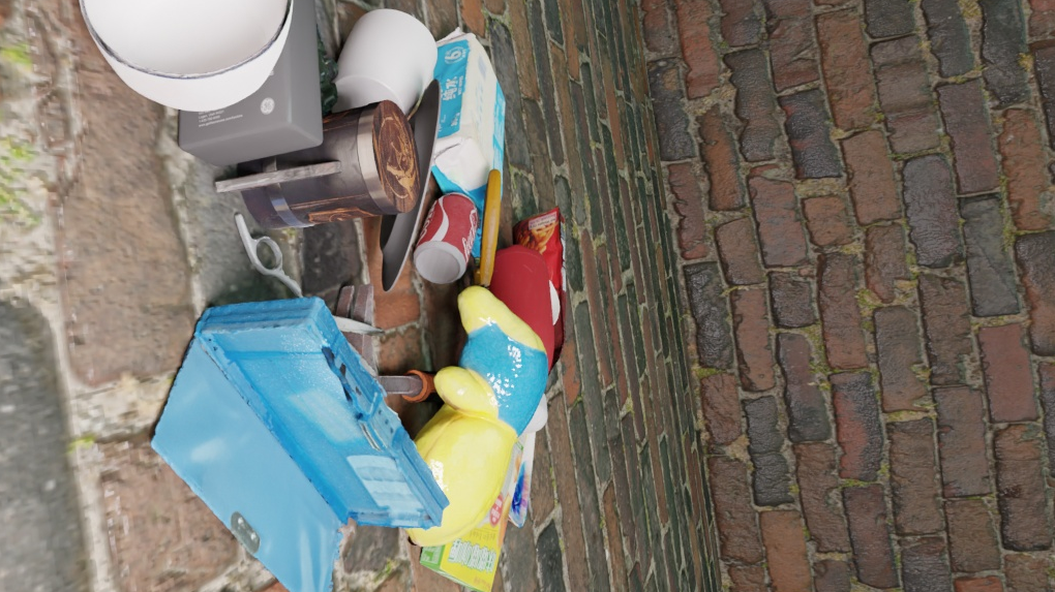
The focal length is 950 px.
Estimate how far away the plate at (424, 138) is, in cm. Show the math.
Edges: (439, 83), (385, 291)
True span across the line of sight ≈ 17.6 cm
Span in pixels = √((439 − 385)² + (291 − 83)²) = 215 px
Depth = focal length × true span ÷ span in pixels = 950 × 17.6 ÷ 215 = 77.8 cm
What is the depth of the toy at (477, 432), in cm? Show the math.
Edges: (494, 294), (418, 546)
True span across the line of sight ≈ 22.4 cm
Span in pixels = √((494 − 418)² + (546 − 294)²) = 263 px
Depth = focal length × true span ÷ span in pixels = 950 × 22.4 ÷ 263 = 80.9 cm
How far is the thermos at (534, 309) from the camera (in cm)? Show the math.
Edges: (502, 249), (543, 426)
True span across the line of sight ≈ 19.3 cm
Span in pixels = √((543 − 502)² + (426 − 249)²) = 182 px
Depth = focal length × true span ÷ span in pixels = 950 × 19.3 ÷ 182 = 100.7 cm
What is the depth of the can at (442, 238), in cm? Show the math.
Edges: (465, 195), (430, 282)
True span across the line of sight ≈ 9.5 cm
Span in pixels = √((465 − 430)² + (282 − 195)²) = 94 px
Depth = focal length × true span ÷ span in pixels = 950 × 9.5 ÷ 94 = 96.0 cm
